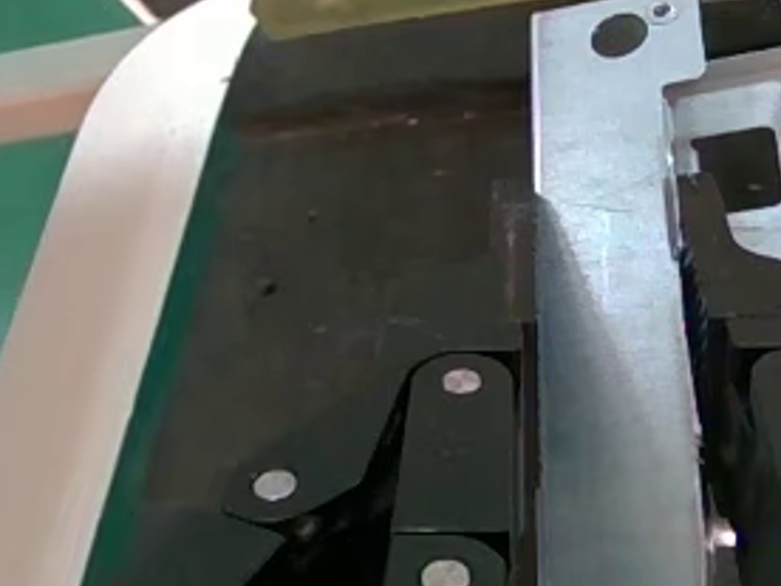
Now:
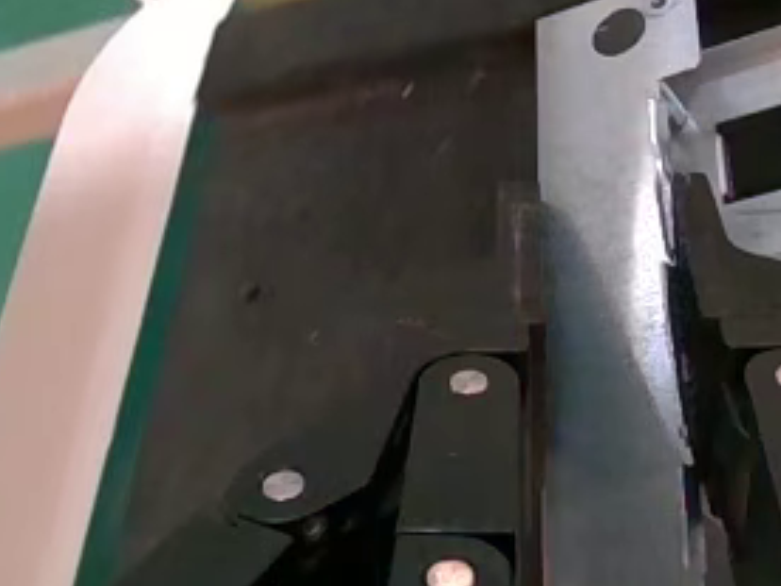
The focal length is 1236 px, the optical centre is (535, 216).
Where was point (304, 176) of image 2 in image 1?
[315, 192]
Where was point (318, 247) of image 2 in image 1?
[326, 256]
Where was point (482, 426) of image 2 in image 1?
on the gripper
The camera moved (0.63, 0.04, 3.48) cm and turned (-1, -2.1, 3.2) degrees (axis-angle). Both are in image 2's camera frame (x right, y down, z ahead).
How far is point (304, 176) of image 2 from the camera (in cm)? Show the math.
Same point in image 1: (315, 192)
Lens distortion: small
Without the rotation = (315, 192) rotated by (1, 2.1, -3.2) degrees = (360, 182)
Parallax in x = 360 − 304 = 56 px
Pixels from centre = 360 − 535 = -175 px
Depth = (focal length × move right − pixels from centre × move ahead) ÷ parallax = (1236 × 0.63 − (-175) × 3.48) ÷ 56 = (778.68 − (-609)) ÷ 56 = 1387.68 ÷ 56 = 24.8 cm
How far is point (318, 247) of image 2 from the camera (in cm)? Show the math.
Same point in image 1: (326, 256)
Lens distortion: small
Without the rotation = (326, 256) rotated by (1, 2.1, -3.2) degrees = (374, 245)
Parallax in x = 374 − 318 = 56 px
Pixels from centre = 374 − 535 = -161 px
Depth = (focal length × move right − pixels from centre × move ahead) ÷ parallax = (1236 × 0.63 − (-161) × 3.48) ÷ 56 = (778.68 − (-560.28)) ÷ 56 = 1338.96 ÷ 56 = 23.9 cm
